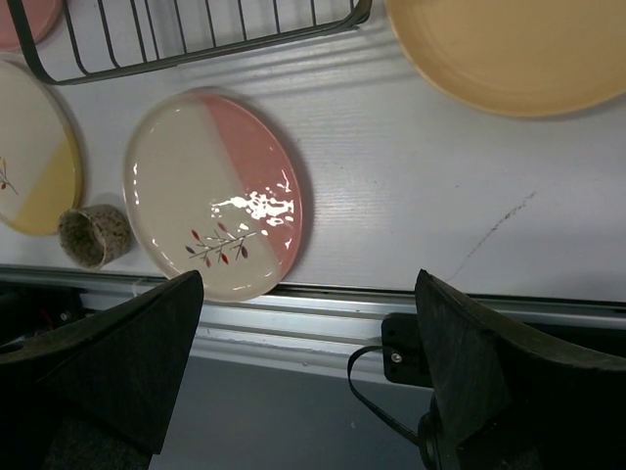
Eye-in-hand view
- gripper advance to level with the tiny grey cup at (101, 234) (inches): 7.0
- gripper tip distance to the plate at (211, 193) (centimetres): 26.0
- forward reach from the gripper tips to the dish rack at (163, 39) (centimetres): 28.1
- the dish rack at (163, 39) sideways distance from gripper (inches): left 5.6
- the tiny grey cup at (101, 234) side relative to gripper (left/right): left
